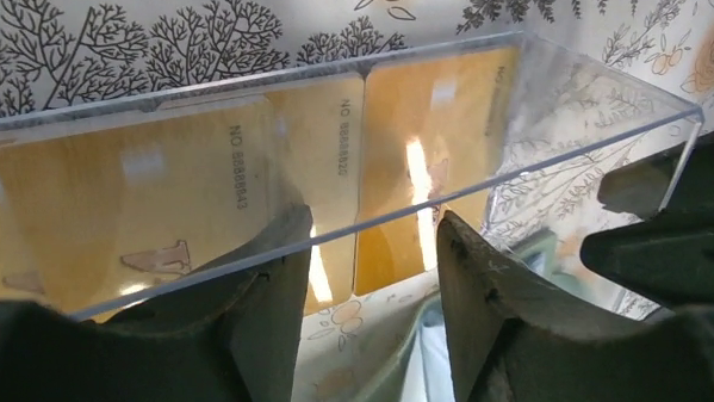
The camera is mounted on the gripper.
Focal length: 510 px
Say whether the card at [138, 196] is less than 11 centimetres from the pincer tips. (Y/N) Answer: Y
